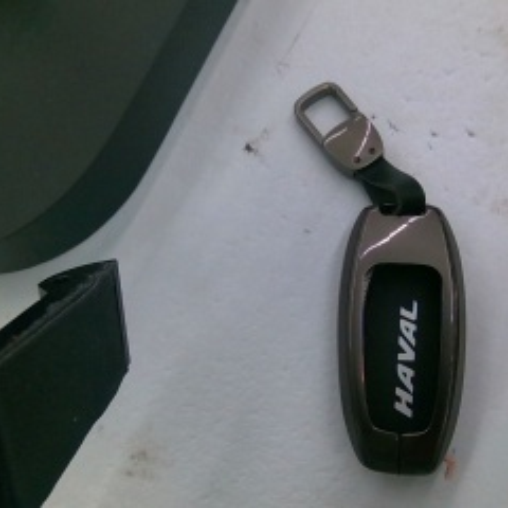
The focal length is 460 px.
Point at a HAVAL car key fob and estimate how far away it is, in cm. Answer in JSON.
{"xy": [403, 280], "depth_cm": 15.4}
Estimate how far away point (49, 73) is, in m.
0.215
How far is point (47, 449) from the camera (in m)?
0.065
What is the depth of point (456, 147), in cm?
18.0
